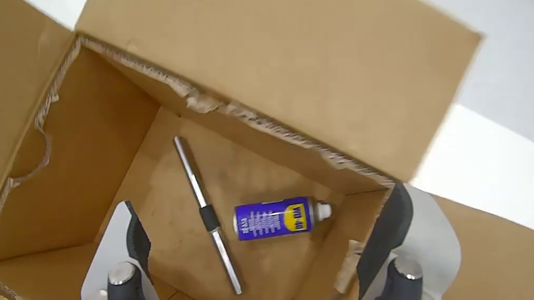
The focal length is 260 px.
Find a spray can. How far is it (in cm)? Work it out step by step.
Location: (279, 218)
Endpoints: (233, 224), (316, 213)
Size in pixels = √((316 − 233)² + (224 − 213)²) = 84 px
Actual size ≈ 9.6 cm
Distance from the camera = focal length × actual size / size in pixels = 260 × 9.6 / 84 = 29.7 cm
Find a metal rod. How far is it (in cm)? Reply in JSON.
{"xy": [206, 213], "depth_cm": 33.0}
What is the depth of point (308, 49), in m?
0.188
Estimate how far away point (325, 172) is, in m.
0.266
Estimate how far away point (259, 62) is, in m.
0.193
